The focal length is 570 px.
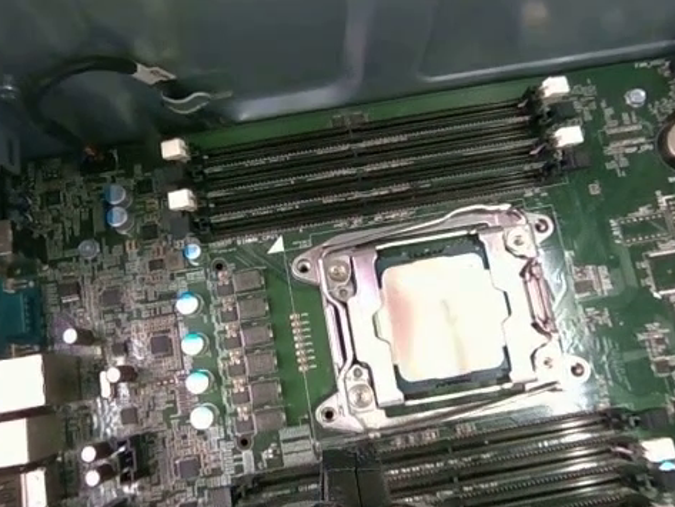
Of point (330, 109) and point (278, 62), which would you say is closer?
point (278, 62)

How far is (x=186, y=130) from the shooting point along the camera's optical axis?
22.8 cm

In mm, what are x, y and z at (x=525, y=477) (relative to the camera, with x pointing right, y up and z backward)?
(67, -80, -203)

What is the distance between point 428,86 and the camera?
0.755ft

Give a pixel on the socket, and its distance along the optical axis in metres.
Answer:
(437,320), 0.208 metres

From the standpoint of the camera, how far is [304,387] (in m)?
0.210

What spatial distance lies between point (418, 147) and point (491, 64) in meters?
0.044

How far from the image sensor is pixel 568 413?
20.9 centimetres

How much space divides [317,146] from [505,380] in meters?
0.114

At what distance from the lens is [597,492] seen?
0.659 feet

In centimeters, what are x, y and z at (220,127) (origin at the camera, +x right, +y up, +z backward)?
(-4.8, 5.1, -22.9)

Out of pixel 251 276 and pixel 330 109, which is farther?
pixel 330 109

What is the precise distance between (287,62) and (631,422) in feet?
0.566

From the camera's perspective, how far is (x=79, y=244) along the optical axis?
0.717ft

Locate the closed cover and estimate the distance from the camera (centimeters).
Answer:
(360,317), 21.0 centimeters

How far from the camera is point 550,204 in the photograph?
226mm

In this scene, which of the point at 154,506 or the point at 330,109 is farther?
the point at 330,109

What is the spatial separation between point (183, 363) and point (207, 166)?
0.077m

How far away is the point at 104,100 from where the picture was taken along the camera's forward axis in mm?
193
